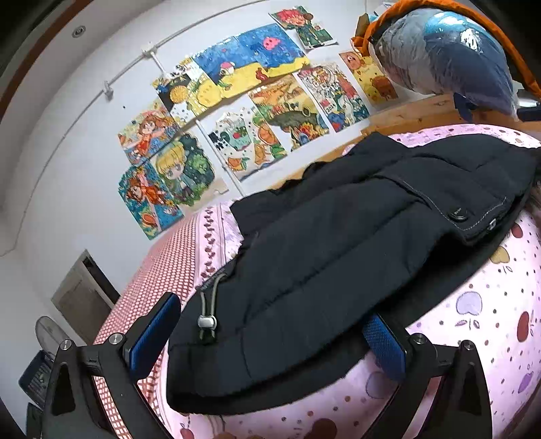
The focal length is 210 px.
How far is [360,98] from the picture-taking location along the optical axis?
0.851 metres

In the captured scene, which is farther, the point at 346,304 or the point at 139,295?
the point at 139,295

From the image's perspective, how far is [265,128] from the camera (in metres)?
0.871

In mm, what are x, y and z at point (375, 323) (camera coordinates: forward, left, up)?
(84, -52, -42)

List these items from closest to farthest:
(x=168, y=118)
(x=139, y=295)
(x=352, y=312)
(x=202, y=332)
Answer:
(x=352, y=312), (x=202, y=332), (x=139, y=295), (x=168, y=118)

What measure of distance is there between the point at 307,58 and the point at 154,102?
2.628 feet

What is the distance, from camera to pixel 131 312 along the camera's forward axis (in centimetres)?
28.9

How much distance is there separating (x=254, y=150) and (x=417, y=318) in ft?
3.043

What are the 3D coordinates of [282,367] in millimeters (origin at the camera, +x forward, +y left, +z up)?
(86, -7, -65)

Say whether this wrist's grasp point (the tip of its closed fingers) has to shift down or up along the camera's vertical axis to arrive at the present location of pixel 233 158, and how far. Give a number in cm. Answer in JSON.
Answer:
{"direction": "up", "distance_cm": 38.6}

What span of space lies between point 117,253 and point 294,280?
122.2 cm

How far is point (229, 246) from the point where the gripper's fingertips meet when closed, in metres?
0.346

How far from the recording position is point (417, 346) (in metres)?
0.056

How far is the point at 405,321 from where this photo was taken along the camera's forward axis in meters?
0.093

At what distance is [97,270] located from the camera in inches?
38.07

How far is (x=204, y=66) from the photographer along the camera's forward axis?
736 mm

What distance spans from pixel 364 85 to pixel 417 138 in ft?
2.293

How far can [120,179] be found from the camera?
855 mm

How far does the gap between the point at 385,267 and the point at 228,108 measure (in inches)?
38.49

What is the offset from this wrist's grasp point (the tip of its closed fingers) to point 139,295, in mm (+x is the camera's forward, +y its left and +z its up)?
(196, 240, -78)

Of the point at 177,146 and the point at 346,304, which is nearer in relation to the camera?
the point at 346,304

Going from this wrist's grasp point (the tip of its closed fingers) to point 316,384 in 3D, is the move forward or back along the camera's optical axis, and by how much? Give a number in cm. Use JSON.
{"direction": "back", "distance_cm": 3.9}

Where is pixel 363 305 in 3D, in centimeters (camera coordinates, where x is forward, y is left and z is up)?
(8.5, -4.5, -3.2)

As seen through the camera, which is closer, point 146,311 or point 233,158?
point 146,311

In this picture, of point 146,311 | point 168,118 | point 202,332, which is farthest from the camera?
point 168,118

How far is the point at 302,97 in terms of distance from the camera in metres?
0.836
